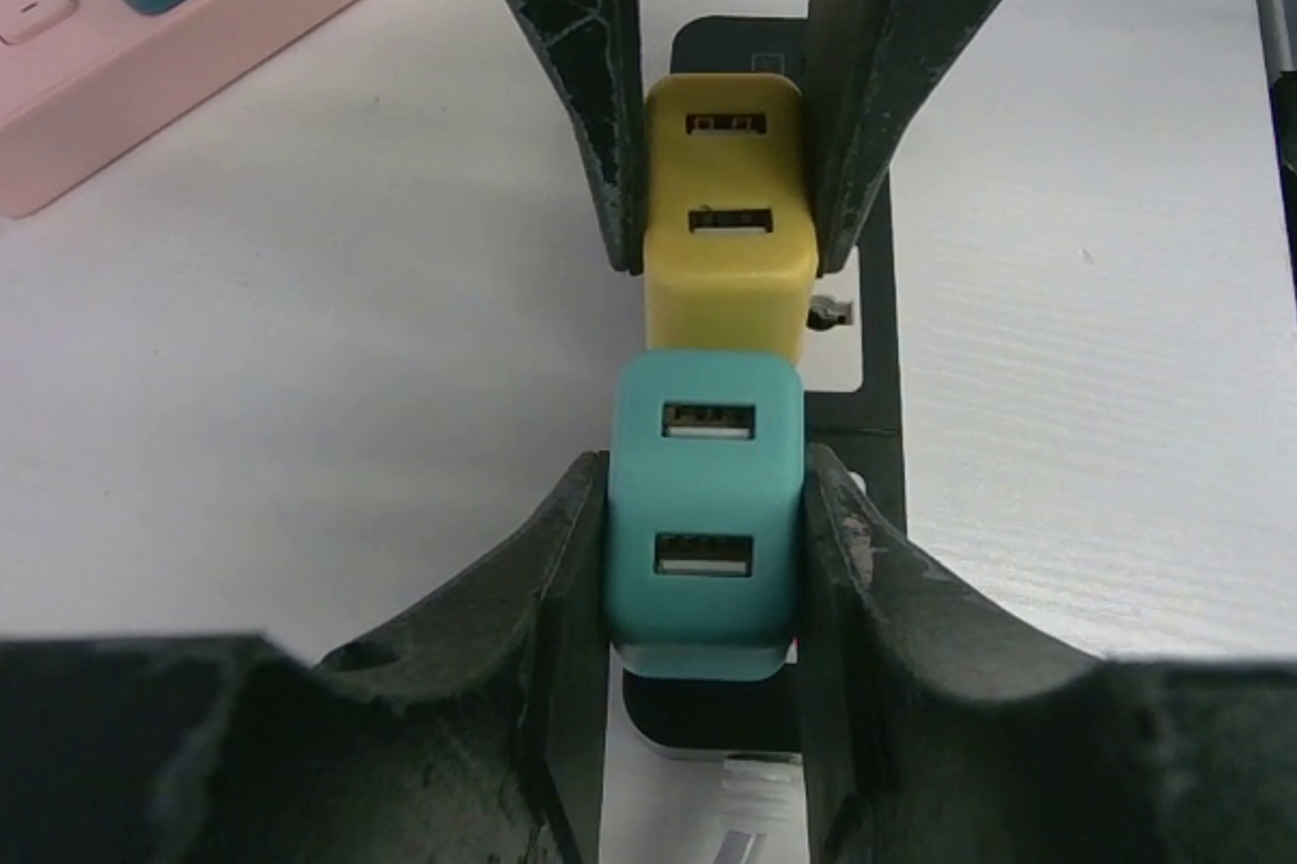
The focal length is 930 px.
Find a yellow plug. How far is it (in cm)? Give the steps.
Pixel: (733, 244)
Opposite edges: (649, 217), (811, 217)
Size in pixels = 811 - 649 = 162 px
Actual size ≈ 2.4 cm
Depth = focal length · actual size / size in pixels = 930 · 2.4 / 162 = 13.8 cm
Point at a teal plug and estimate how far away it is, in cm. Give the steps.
Pixel: (707, 442)
Opposite edges: (696, 677), (713, 352)
Size in pixels = √((713 - 696)² + (677 - 352)²) = 325 px
Actual size ≈ 4.3 cm
Depth = focal length · actual size / size in pixels = 930 · 4.3 / 325 = 12.3 cm
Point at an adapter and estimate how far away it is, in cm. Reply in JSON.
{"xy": [22, 78], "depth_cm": 20.4}
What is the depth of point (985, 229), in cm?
23.2
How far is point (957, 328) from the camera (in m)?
0.219
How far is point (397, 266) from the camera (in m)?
0.219
